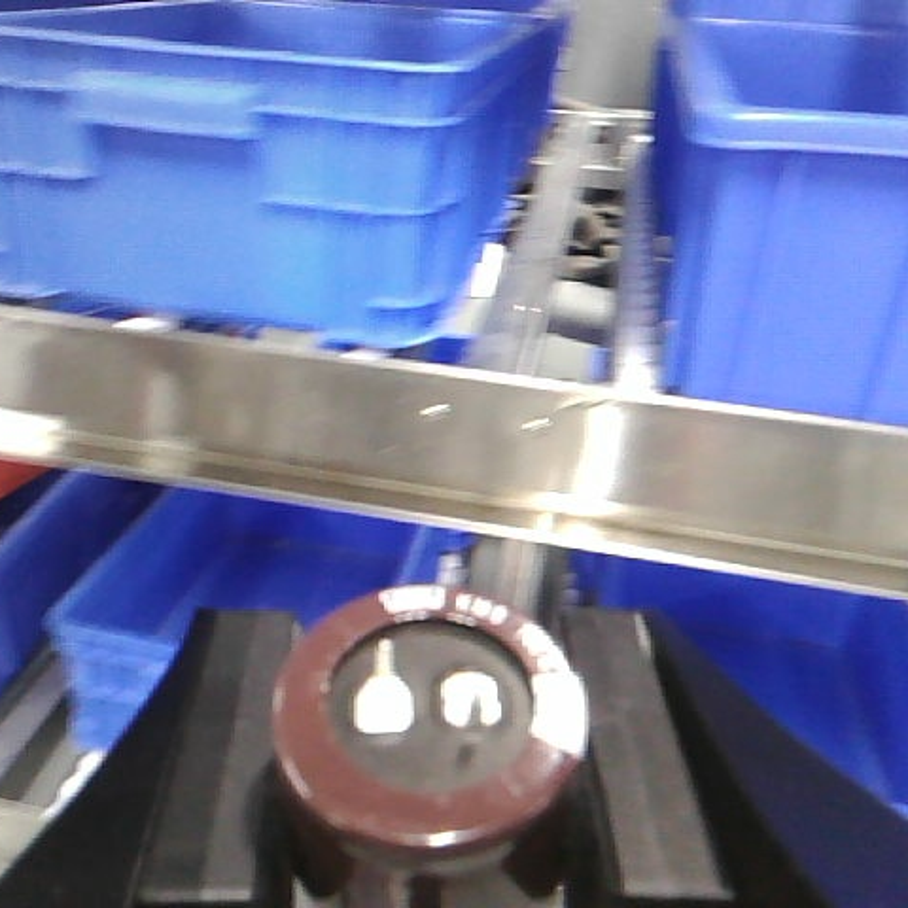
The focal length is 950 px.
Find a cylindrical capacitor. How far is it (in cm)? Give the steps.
Location: (432, 708)
Edge pixels: (277, 747), (583, 747)
Size in pixels = 583 - 277 = 306 px
Physical size ≈ 2.9 cm
Depth = focal length × physical size / size in pixels = 950 × 2.9 / 306 = 9.0 cm
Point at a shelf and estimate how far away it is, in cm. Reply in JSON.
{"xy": [388, 432], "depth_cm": 53.8}
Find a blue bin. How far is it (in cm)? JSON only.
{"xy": [265, 551], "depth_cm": 122.2}
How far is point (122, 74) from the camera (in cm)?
53.1
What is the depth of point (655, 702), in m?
0.10
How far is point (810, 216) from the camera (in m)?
0.46
